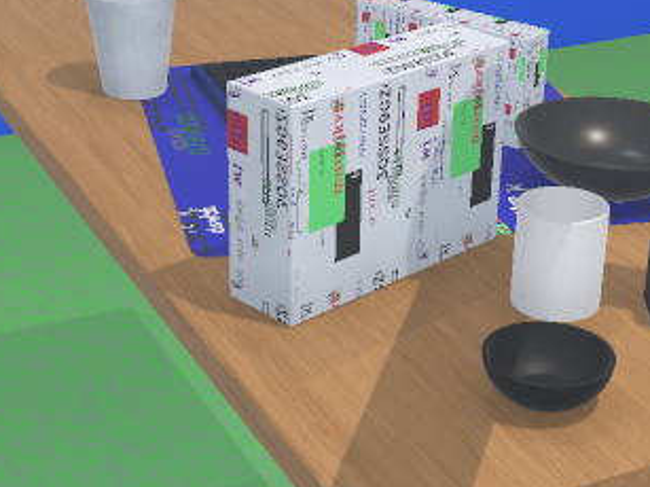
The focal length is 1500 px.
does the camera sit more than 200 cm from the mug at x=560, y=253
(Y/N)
N
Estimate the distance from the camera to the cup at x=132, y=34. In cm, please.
140.3 cm
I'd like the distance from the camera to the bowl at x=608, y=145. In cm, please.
132.8 cm
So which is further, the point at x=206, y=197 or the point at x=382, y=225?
The point at x=206, y=197
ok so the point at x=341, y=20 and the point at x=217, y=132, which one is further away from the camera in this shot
The point at x=341, y=20
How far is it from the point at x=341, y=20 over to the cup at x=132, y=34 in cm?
35.2 cm
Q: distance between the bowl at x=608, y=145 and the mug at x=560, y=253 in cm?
32.4 cm
